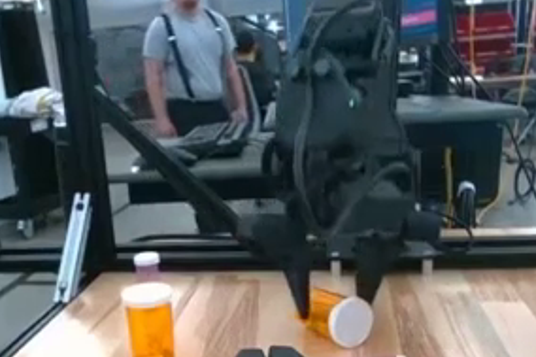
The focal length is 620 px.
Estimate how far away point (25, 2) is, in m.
3.978
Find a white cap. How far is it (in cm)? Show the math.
Position in the image: (348, 323)
Endpoints: (334, 340), (368, 305)
Apparent size = sqrt((368 - 334)**2 + (340 - 305)**2) = 49 px
Actual size ~ 4.7 cm
Distance = focal length * actual size / apparent size = 620 * 4.7 / 49 = 59.5 cm
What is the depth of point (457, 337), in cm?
56.2
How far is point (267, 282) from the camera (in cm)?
74.3
